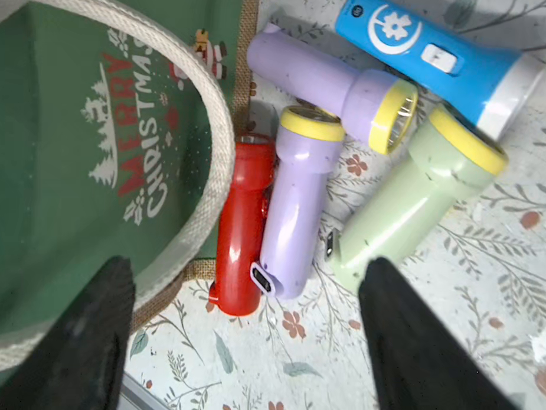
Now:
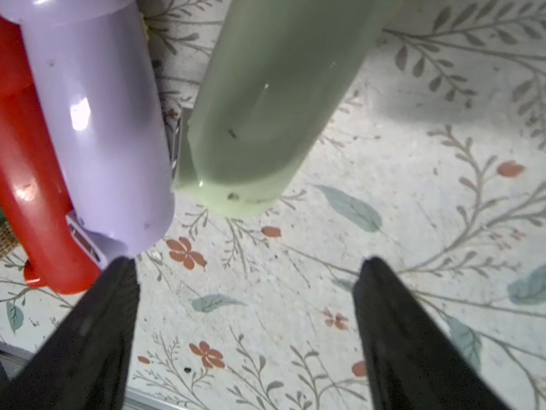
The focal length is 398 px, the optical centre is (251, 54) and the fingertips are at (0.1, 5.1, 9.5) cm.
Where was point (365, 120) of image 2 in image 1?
[423, 270]
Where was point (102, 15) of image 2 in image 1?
[319, 173]
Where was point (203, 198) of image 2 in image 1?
[337, 273]
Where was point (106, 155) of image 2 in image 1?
[293, 236]
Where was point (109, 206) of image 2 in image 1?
[284, 262]
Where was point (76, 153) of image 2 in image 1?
[278, 230]
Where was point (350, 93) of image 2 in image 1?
[419, 251]
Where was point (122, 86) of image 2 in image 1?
[313, 207]
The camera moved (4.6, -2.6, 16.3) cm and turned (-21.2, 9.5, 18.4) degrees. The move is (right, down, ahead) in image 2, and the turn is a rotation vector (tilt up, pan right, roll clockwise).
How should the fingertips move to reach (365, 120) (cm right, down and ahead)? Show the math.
Same point in image 1: (423, 270)
Lens distortion: small, but non-square pixels can throw off triangulation
Estimated depth: about 12.7 cm
Right of the camera = (x - centre x) * depth / focal length = (365 - 251) * 12.7 / 398 = 3.6 cm
Down from the camera = (y - centre y) * depth / focal length = (120 - 54) * 12.7 / 398 = 2.1 cm
From the fingertips = (right, down, depth) - fingertips = (3.6, 2.1, 12.7) - (0.1, 5.1, 9.5) = (3.5, -3.0, 3.2) cm
Is that point where the fingertips would close? no
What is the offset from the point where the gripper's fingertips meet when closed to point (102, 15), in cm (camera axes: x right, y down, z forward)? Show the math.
Same point in image 1: (319, 173)
Lens distortion: small
With the camera's turn undone = (319, 173) rotated by (21.2, -9.5, -18.4) degrees = (261, 8)
Disparity in x = 261 - 102 = 159 px
Pixels from centre = 261 - 251 = 10 px
Depth = (focal length * move right - pixels from centre * move ahead) / disparity = (398 * 4.6 - 10 * 16.3) / 159 = (1830.8 - 163) / 159 = 1667.8 / 159 = 10.5 cm
Right of the camera = (x - centre x) * depth / focal length = (102 - 251) * 10.5 / 398 = -3.9 cm
Down from the camera = (y - centre y) * depth / focal length = (15 - 54) * 10.5 / 398 = -1.0 cm
From the fingertips = (right, down, depth) - fingertips = (-3.9, -1.0, 10.5) - (0.1, 5.1, 9.5) = (-4.0, -6.1, 1.0) cm
Is that point where the fingertips would close? no
